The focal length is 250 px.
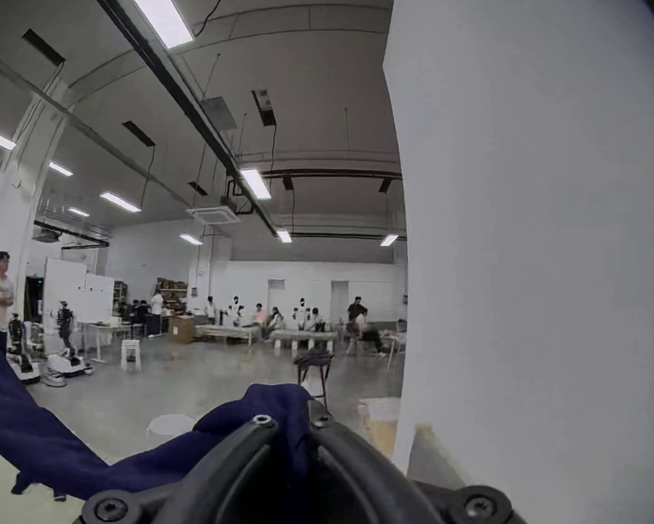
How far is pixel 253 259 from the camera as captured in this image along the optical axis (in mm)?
8739

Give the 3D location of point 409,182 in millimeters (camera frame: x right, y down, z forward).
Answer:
(463, -449, 1357)

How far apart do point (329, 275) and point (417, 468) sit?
808.0 centimetres

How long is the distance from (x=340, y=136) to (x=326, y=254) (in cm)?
411.0

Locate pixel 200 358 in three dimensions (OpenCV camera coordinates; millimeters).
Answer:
(-2885, 2172, 5029)

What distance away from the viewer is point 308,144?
6239 mm

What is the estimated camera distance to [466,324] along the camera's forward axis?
2.329 ft

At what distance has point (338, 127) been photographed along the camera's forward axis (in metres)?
5.629

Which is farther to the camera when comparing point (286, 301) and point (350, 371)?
point (286, 301)

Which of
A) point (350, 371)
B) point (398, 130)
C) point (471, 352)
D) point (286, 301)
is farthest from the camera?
point (286, 301)

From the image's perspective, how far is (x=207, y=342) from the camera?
23.413 feet

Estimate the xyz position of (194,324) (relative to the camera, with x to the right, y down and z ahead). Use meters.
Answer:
(-4.220, 1.920, 7.197)

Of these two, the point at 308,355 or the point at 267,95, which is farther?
the point at 267,95

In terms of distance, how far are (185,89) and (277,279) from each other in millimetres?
6769

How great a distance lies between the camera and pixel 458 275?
797mm

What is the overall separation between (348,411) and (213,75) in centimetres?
598.9

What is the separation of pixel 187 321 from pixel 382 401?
247.81 inches

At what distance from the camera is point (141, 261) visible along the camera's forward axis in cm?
847.4

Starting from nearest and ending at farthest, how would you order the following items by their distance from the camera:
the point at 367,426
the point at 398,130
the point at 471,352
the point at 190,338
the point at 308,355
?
the point at 471,352, the point at 398,130, the point at 367,426, the point at 308,355, the point at 190,338

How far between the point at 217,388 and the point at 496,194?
13.126ft

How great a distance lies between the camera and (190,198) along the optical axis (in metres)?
8.710

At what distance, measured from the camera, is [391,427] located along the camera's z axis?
2.301 m
